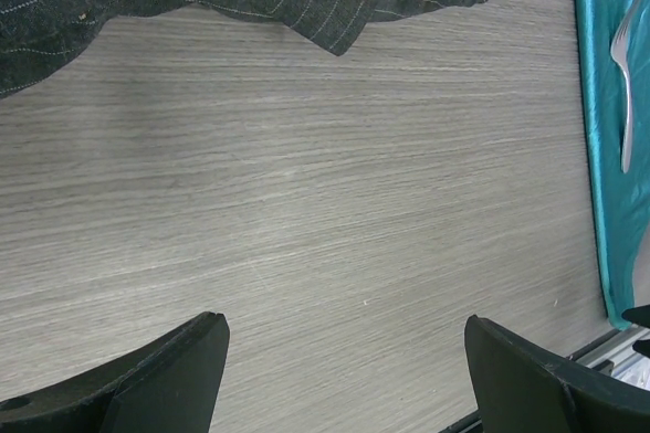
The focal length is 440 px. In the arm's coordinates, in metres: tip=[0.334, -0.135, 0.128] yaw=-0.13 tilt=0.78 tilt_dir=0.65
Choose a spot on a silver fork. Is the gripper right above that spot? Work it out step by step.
Silver fork: at (620, 43)
Going straight down, the gripper lands at: (225, 240)
Gap right in the picture: about 0.374 m
Gap up in the picture: about 0.126 m
Picture right, in the arm's axes = (cos(yaw), sin(yaw)) = (cos(-0.13), sin(-0.13)) = (0.992, -0.130)
Picture up, in the arm's axes = (-sin(yaw), cos(yaw)) = (0.130, 0.992)
Move = gap right * picture right + gap up * picture up = 0.374 * (0.992, -0.130) + 0.126 * (0.130, 0.992) = (0.387, 0.076) m
Target = tip + move = (0.334, -0.135) + (0.387, 0.076) = (0.721, -0.059) m
Distance to move = sqrt(0.387^2 + 0.076^2) = 0.394 m
Lined up (within 0.02 m)? 0.394 >= 0.02, so no
